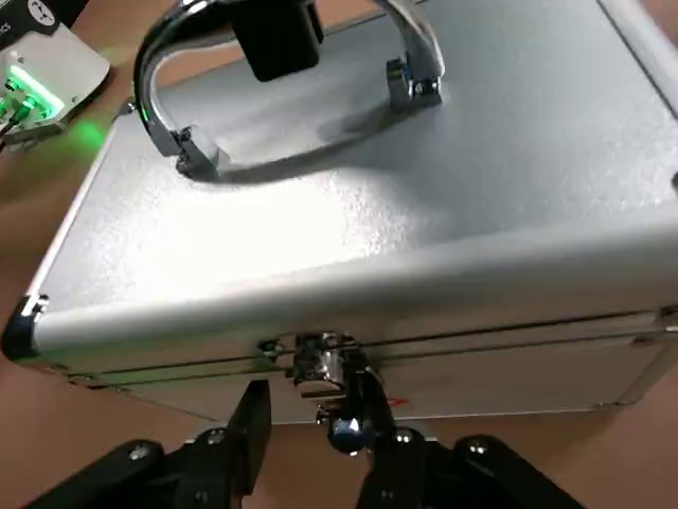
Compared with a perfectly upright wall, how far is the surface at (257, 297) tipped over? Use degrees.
67
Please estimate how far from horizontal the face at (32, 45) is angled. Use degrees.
88
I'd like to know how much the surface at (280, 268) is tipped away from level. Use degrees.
2
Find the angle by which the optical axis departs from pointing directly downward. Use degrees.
39
